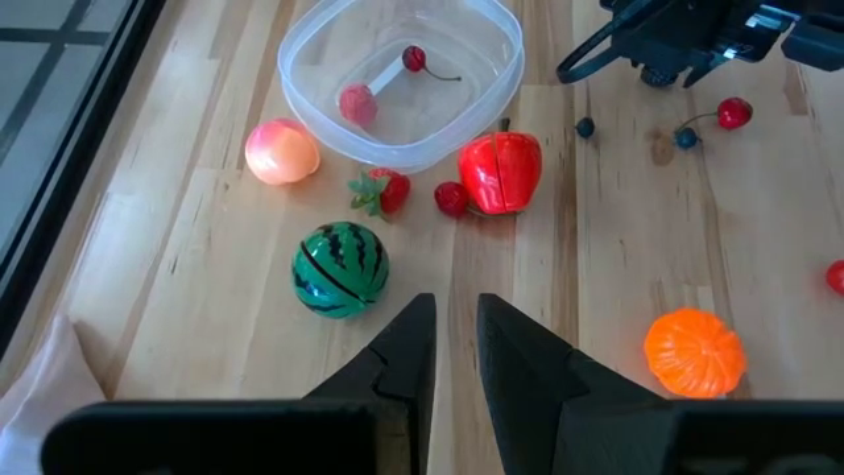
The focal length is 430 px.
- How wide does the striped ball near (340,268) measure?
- 5.9 centimeters
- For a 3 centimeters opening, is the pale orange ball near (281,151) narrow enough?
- no
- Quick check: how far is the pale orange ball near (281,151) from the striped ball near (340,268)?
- 11.5 centimeters
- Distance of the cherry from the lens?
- 36.2 centimeters
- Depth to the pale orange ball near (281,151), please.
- 31.0 centimeters
